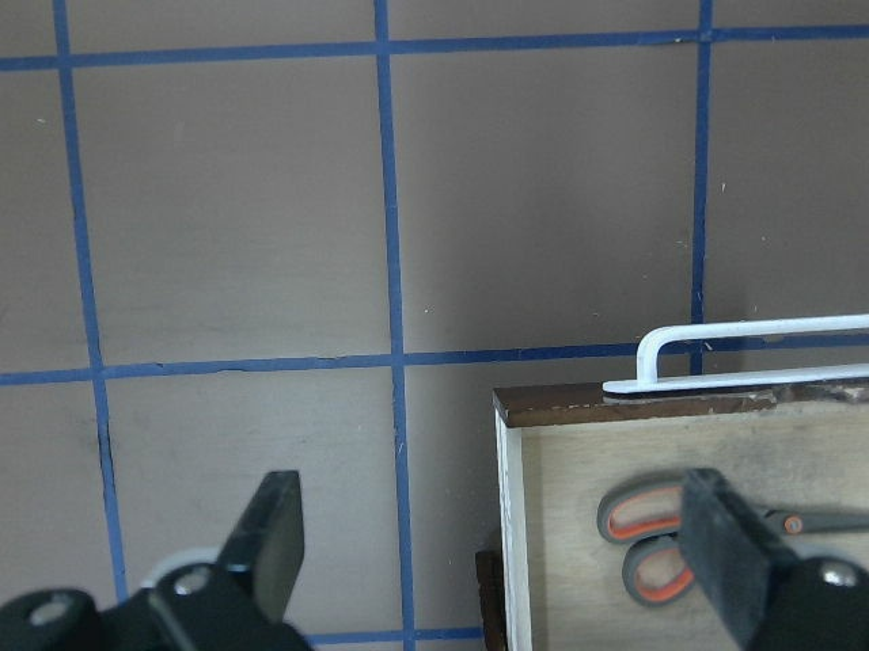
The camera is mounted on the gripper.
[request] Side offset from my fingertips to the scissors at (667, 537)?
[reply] 12.0 centimetres to the right
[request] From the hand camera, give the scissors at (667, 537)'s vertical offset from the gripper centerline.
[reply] 13.8 centimetres down
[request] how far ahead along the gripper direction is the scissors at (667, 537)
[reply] 20.9 centimetres
